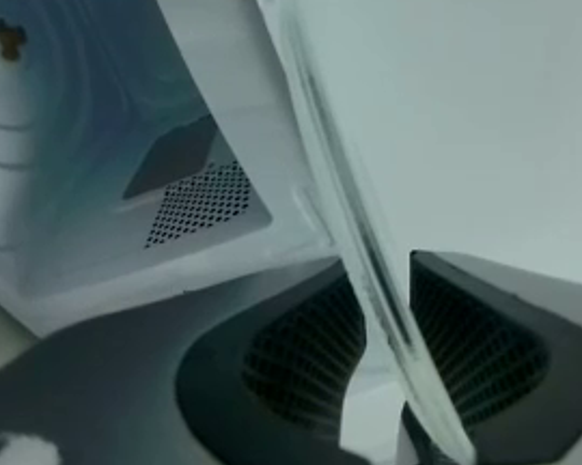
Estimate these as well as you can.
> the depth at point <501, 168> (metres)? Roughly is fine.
Roughly 0.59 m from the viewpoint.
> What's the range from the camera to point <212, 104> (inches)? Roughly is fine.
5 in.
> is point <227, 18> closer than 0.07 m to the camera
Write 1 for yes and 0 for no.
0
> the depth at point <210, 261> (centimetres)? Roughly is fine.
The camera is 17 cm from point <210, 261>.
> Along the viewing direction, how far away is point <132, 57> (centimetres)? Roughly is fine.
About 32 cm from the camera.
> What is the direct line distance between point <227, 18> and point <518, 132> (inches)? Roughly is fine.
I'd say 26 in.
